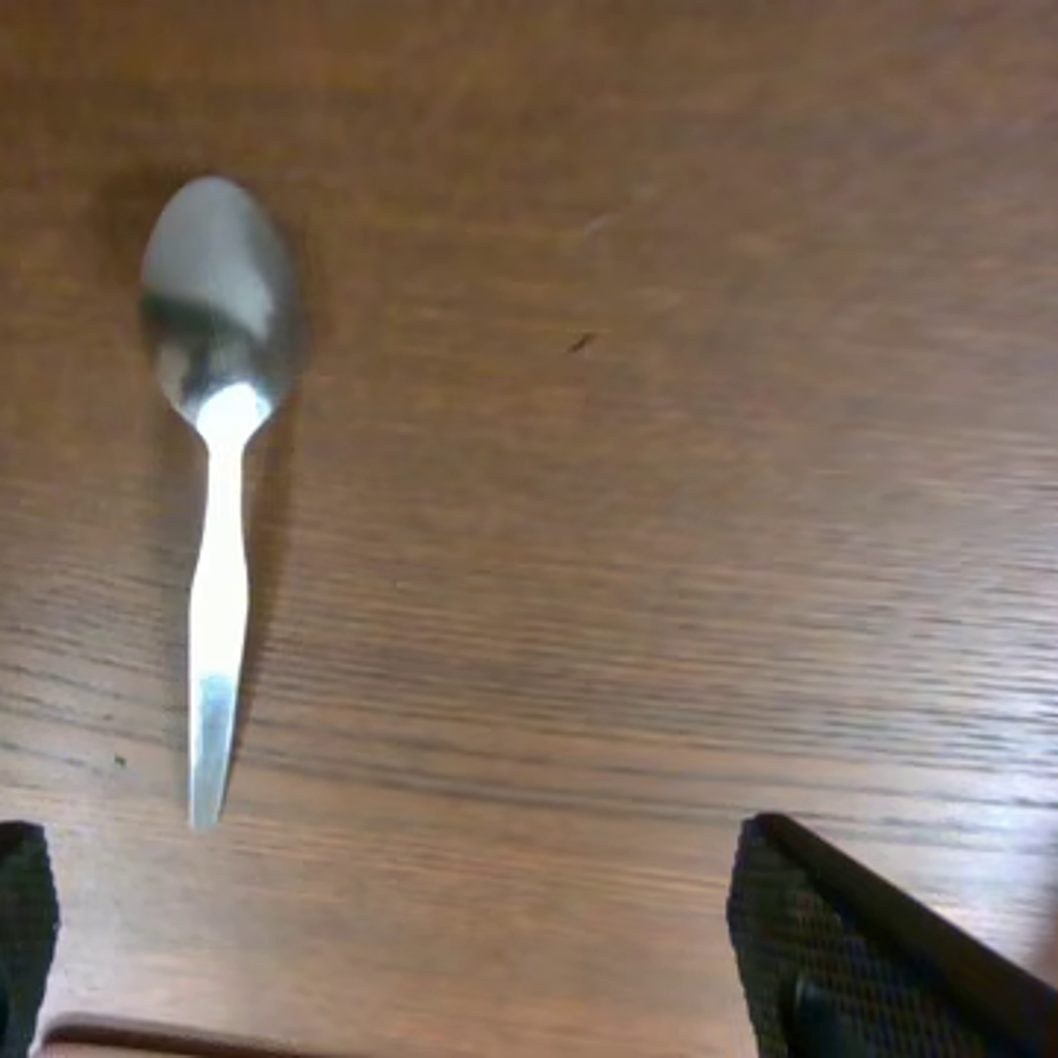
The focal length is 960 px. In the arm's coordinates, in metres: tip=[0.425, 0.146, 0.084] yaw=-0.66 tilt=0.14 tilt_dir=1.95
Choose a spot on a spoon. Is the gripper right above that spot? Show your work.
Spoon: at (216, 263)
Going straight down, the gripper lands at: (456, 528)
Gap right in the picture: about -0.040 m
Gap up in the picture: about 0.049 m
Picture right, in the arm's axes = (cos(yaw), sin(yaw)) = (cos(-0.66), sin(-0.66)) = (0.790, -0.613)
Picture up, in the arm's axes = (-sin(yaw), cos(yaw)) = (0.613, 0.790)
Move = gap right * picture right + gap up * picture up = -0.040 * (0.790, -0.613) + 0.049 * (0.613, 0.790) = (-0.002, 0.063) m
New position = tip + move = (0.425, 0.146) + (-0.002, 0.063) = (0.423, 0.209) m
Distance to move = sqrt((-0.002)^2 + 0.063^2) = 0.063 m
Lined up (within 0.02 m)? 0.063 >= 0.02, so no
